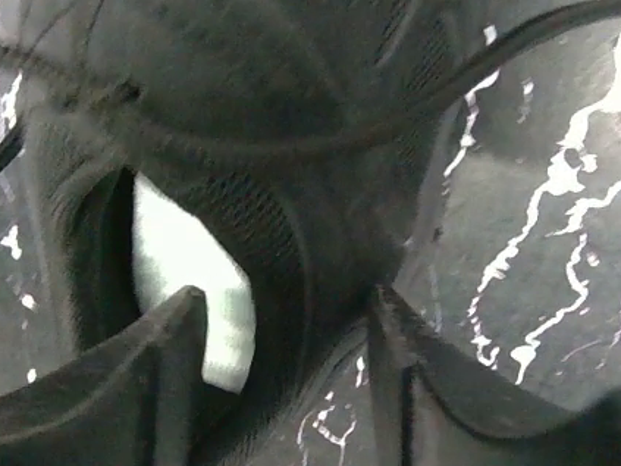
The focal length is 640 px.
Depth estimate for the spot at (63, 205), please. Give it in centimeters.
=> Approx. 12.2cm.
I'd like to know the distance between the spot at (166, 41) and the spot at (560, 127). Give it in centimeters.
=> Approx. 12.5cm.
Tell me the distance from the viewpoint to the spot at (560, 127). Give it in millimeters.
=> Approx. 173mm.
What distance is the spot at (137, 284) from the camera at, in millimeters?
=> Approx. 146mm.
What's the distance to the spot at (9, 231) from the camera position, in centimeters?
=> Approx. 27.4cm.
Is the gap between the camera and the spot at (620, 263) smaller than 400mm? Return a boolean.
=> True
